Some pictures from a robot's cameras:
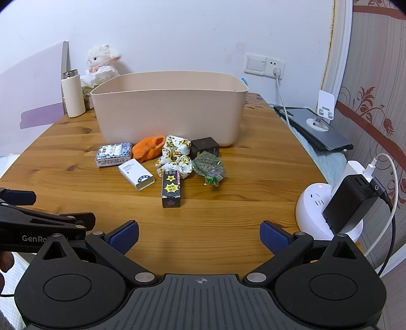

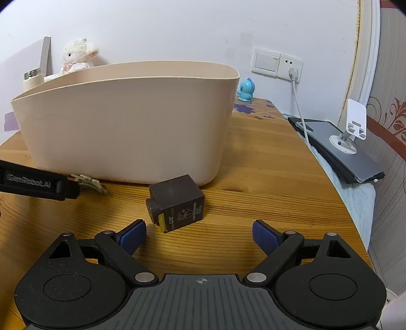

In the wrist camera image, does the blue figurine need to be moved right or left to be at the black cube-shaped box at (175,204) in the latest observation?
Left.
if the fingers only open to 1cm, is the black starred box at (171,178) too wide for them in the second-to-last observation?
Yes.
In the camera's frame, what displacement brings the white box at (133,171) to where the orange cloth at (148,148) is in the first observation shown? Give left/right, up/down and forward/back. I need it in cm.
Right 1.6cm, up 4.1cm and forward 3.2cm.
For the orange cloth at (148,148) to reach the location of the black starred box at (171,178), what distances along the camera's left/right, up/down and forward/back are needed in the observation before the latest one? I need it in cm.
Right 4.9cm, down 5.1cm and back 5.1cm.
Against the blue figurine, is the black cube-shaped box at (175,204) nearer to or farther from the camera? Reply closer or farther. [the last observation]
Closer.
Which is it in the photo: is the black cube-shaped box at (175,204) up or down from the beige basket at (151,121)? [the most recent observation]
Down.
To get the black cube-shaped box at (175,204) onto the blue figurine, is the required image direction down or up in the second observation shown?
Up.
